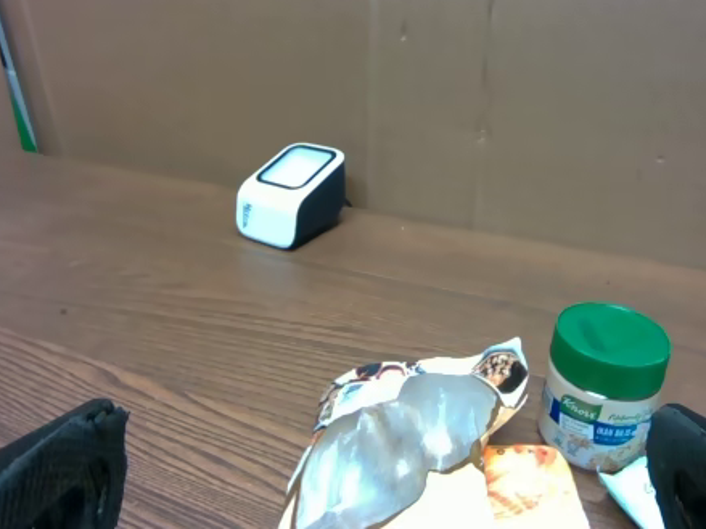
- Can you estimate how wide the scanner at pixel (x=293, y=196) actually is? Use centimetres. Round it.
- 12 centimetres.
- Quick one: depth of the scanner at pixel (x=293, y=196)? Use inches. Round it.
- 22 inches.
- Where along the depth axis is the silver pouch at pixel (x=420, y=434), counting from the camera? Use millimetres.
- 286 millimetres.
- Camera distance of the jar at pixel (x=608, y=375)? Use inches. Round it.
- 11 inches.
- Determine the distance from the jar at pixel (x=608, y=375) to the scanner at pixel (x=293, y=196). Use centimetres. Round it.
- 38 centimetres.
